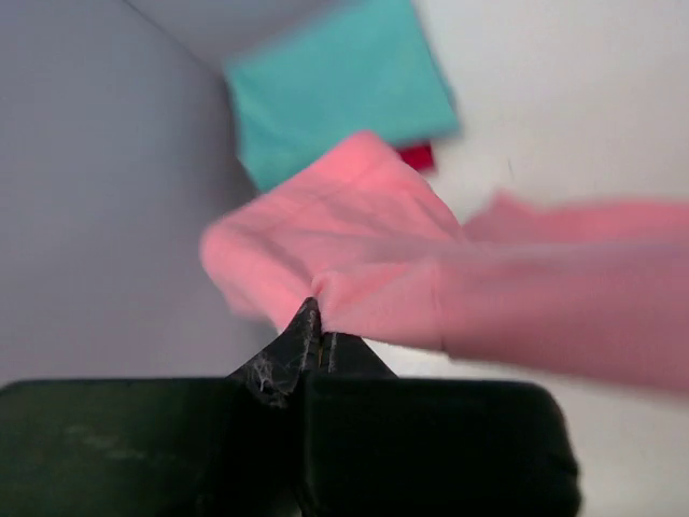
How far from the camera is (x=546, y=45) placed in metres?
0.487

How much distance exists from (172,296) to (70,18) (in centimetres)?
28.7

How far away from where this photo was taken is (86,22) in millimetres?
422

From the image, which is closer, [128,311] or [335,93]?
[128,311]

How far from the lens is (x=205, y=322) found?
470 mm

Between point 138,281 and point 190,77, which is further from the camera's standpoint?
point 190,77

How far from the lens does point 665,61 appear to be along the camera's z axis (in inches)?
17.15

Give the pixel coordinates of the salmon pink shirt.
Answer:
[356,270]

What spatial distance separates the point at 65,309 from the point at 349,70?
40.8cm

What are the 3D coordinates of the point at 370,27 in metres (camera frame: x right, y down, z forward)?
(0.033, -0.296, 0.529)

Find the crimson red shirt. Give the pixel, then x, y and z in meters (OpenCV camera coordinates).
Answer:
(418, 158), at (0.091, -0.128, 0.522)

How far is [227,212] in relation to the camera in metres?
0.558

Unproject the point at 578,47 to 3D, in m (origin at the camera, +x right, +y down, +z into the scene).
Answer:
(0.264, -0.242, 0.472)

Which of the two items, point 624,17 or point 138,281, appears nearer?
point 138,281

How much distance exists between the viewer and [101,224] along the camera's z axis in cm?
38.1

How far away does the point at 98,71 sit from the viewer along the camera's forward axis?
42.0cm

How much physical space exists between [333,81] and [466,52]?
17.0 centimetres

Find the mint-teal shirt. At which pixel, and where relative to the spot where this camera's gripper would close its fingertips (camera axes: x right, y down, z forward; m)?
(334, 97), offset (-0.007, -0.221, 0.373)

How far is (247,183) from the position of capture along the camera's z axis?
61.8 cm

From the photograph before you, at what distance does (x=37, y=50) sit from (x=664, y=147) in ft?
1.968
